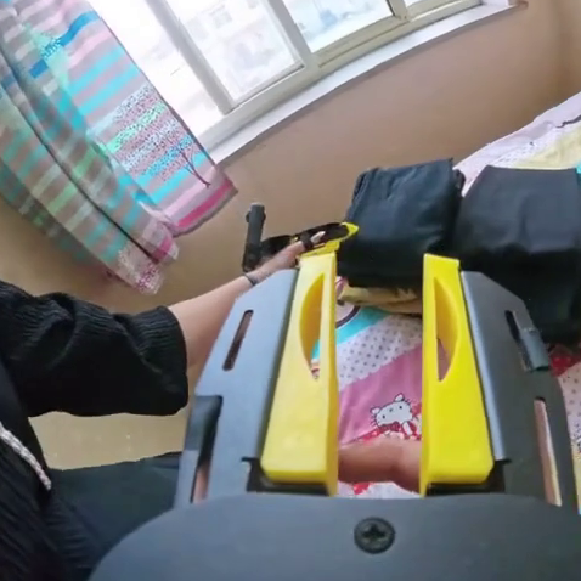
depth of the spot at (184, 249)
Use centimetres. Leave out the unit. 147.9
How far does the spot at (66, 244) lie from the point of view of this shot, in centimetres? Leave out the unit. 133.0
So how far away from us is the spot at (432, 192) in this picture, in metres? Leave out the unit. 0.644
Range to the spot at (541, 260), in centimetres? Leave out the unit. 48.2
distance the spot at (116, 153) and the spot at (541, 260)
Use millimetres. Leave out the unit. 1285
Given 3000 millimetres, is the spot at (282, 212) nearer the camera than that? Yes.
